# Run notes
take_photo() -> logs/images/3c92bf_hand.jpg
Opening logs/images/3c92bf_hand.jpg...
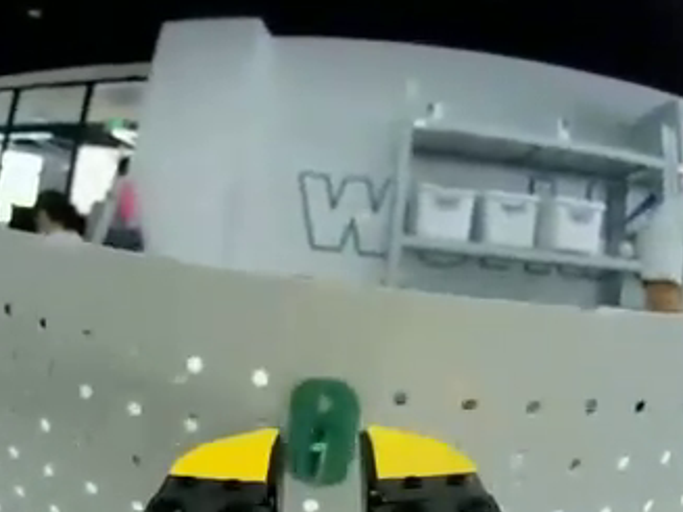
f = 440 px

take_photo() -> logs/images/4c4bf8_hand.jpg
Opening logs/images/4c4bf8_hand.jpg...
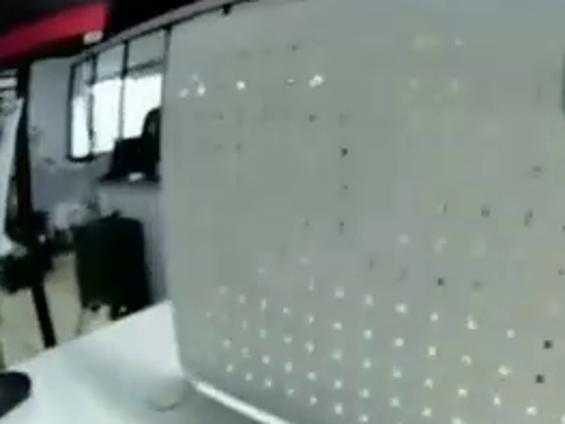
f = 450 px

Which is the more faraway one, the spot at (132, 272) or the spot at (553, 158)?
the spot at (132, 272)
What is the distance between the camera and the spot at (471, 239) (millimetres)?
~260 mm
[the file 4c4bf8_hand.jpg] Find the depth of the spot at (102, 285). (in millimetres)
~2603 mm
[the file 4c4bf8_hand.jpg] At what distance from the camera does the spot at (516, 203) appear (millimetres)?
~239 mm
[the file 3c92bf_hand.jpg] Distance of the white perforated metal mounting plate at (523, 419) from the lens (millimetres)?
~150 mm
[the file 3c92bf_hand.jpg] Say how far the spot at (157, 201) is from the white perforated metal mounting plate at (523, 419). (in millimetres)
~2655 mm
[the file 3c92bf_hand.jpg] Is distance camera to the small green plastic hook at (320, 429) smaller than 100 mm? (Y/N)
N
